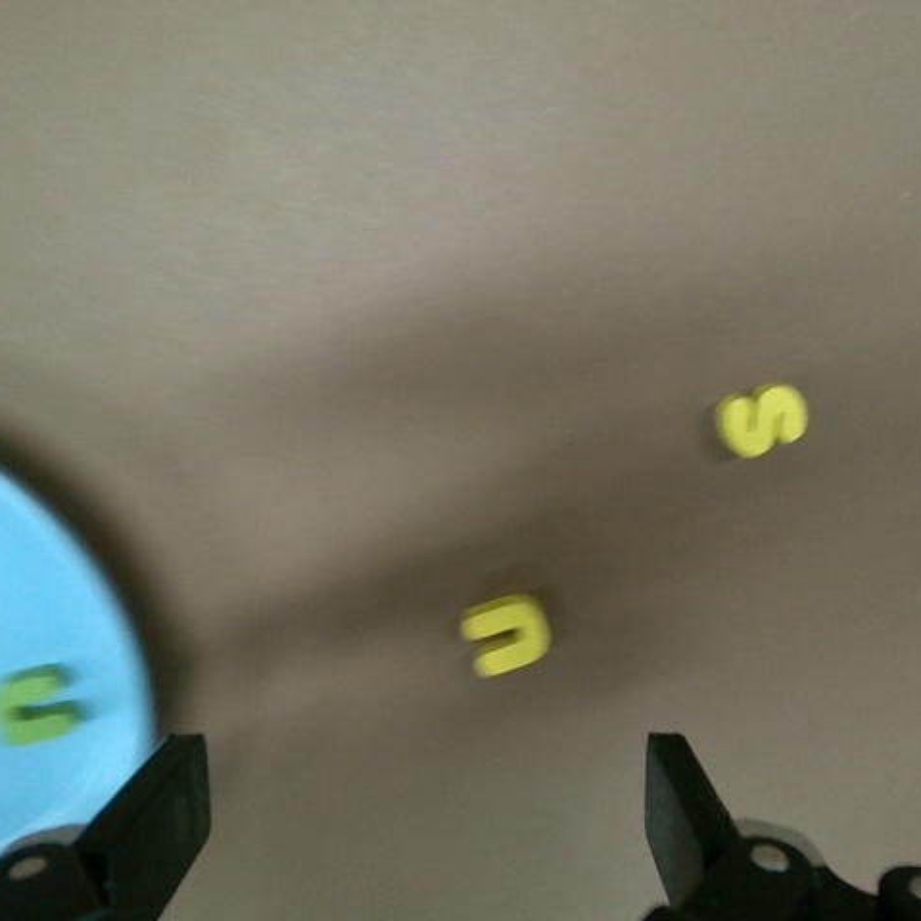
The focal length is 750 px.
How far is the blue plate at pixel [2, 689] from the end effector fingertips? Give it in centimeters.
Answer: roughly 16.1cm
